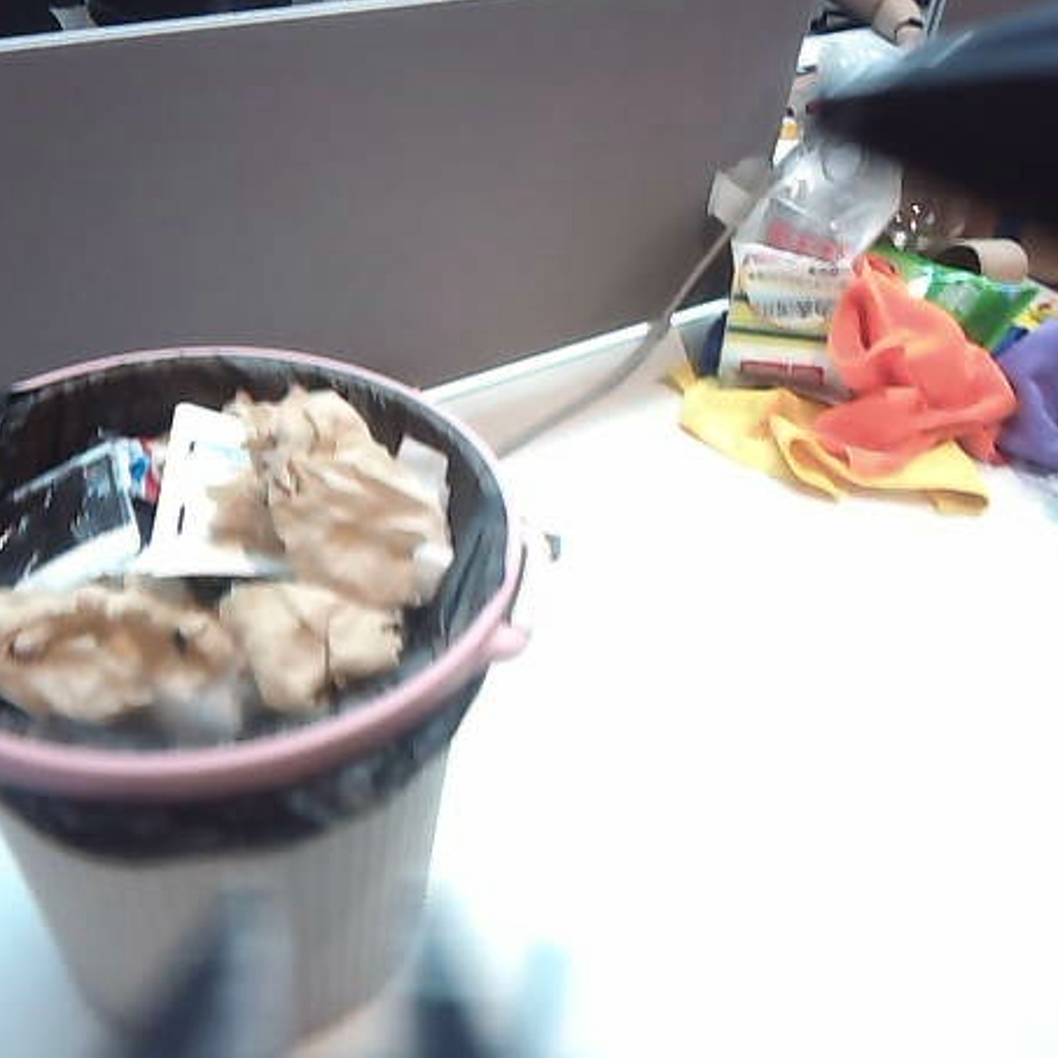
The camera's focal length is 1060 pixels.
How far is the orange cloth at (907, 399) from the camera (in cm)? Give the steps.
Physical size ≈ 17.2 cm
Opposite edges: (830, 338), (984, 459)
Apparent size = √((984 − 830)² + (459 − 338)²) = 196 px
Depth = focal length × physical size ÷ apparent size = 1060 × 17.2 ÷ 196 = 93.0 cm
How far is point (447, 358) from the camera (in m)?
0.925
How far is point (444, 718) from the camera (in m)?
0.358
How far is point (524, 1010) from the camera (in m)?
0.527
